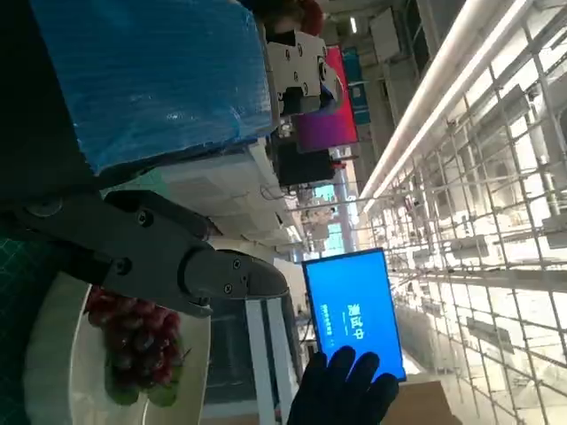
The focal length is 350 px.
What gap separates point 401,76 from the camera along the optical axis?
474.0 cm

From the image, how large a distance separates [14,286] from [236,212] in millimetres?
2767

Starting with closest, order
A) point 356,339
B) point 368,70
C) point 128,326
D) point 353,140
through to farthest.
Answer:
1. point 128,326
2. point 356,339
3. point 353,140
4. point 368,70

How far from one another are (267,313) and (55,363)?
1221mm

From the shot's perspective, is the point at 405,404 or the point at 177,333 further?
the point at 405,404

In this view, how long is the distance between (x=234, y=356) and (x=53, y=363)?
4.664 ft

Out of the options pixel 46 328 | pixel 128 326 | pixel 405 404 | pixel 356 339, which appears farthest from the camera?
pixel 405 404

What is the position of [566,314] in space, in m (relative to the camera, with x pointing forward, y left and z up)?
(2.810, -2.321, -0.818)

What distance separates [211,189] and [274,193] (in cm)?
45.6

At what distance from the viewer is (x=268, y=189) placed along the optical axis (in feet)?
7.780

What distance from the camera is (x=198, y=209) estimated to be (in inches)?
108.24

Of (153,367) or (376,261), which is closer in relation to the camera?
(153,367)

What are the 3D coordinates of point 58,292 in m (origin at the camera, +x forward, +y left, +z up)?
(0.233, 0.151, -0.053)

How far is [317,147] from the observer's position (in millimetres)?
1992

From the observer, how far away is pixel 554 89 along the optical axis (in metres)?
2.648

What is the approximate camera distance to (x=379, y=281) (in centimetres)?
140.0

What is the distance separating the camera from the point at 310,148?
1.991m

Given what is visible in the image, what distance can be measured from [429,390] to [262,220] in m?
2.056

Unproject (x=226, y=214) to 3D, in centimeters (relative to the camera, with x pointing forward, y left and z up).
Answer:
(304.1, 48.8, 0.0)

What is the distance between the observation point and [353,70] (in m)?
4.791

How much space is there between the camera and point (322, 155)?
83.47 inches

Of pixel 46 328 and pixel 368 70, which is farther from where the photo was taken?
pixel 368 70

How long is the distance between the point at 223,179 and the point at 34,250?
72.50 inches
